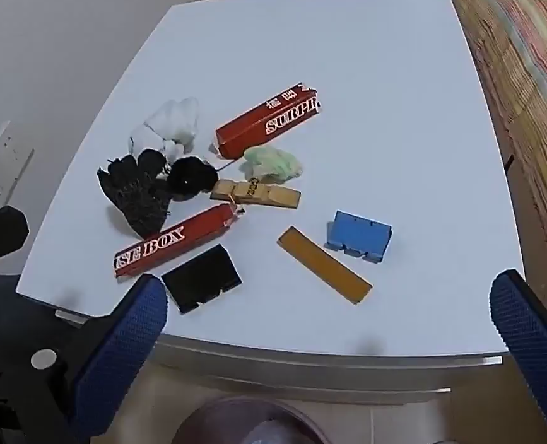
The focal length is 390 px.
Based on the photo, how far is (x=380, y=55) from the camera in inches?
11.86

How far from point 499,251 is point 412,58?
185 mm

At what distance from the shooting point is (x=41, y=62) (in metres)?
0.672

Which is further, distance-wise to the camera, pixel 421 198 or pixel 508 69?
pixel 508 69

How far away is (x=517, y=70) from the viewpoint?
43.9 centimetres

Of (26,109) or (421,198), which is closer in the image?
(421,198)

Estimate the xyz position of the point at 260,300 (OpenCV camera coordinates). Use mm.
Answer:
(-8, 44, 215)

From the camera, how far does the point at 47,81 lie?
698 millimetres

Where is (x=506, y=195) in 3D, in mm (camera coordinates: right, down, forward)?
(143, -13, 209)

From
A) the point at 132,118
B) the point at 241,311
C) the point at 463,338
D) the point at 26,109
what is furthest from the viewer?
the point at 26,109

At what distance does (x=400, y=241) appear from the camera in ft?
0.697

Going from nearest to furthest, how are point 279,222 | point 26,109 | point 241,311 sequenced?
1. point 241,311
2. point 279,222
3. point 26,109

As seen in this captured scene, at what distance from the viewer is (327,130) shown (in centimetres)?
26.8

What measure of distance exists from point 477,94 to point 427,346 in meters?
0.194

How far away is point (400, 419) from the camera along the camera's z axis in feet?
1.839

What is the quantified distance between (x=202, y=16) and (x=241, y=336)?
0.367 meters

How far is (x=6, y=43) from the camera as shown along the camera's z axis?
1.852 feet

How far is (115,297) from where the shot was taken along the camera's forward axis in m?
0.236

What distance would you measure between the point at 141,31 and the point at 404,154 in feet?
3.588

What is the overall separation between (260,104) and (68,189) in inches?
7.03

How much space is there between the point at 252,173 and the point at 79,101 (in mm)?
766

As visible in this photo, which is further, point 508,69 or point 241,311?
point 508,69

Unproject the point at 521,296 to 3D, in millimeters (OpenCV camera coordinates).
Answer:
(64, 22, 86)
